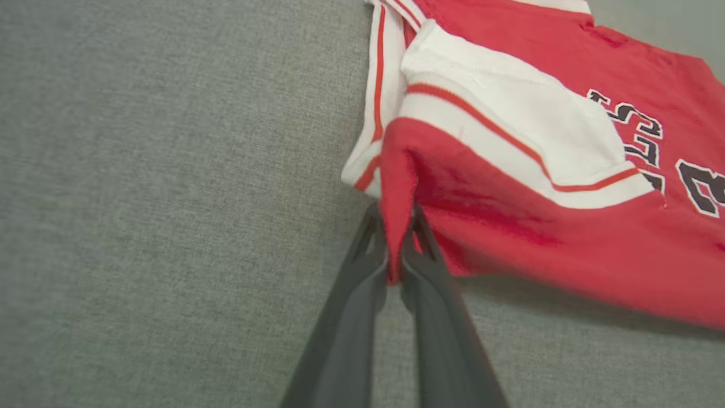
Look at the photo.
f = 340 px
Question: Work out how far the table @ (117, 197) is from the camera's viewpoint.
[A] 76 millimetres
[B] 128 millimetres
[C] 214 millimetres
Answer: [B] 128 millimetres

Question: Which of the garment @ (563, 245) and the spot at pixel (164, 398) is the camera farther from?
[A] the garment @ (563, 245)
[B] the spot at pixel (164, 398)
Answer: [A] the garment @ (563, 245)

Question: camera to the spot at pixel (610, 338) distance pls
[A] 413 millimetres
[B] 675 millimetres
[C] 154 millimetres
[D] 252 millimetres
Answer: [C] 154 millimetres

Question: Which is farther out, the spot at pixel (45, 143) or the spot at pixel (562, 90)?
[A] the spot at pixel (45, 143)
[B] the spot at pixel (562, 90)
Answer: [B] the spot at pixel (562, 90)

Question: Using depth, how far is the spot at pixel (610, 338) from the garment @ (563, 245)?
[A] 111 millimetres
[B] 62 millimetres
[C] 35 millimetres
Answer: [B] 62 millimetres

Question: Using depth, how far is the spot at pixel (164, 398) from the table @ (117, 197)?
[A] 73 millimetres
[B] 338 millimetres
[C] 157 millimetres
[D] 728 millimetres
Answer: [A] 73 millimetres

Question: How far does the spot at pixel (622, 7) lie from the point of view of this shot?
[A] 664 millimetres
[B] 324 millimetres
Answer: [B] 324 millimetres

